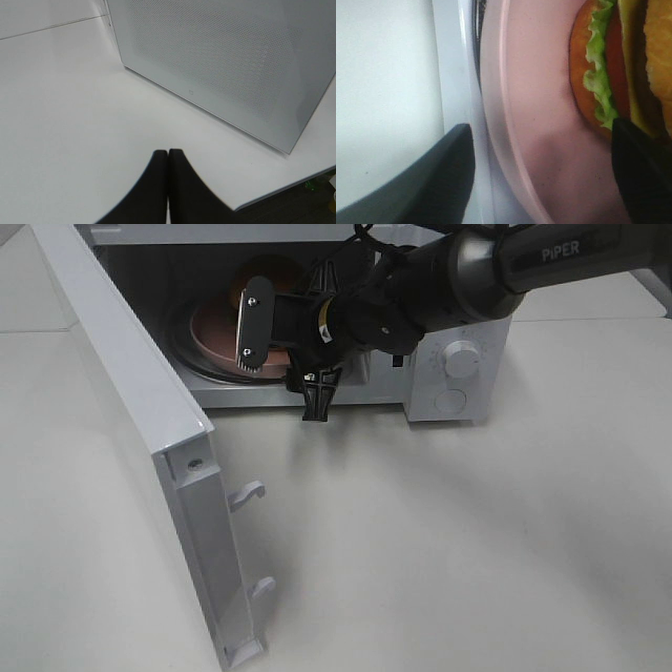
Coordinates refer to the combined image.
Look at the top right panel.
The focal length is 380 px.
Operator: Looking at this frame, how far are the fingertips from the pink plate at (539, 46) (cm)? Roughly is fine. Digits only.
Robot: 7
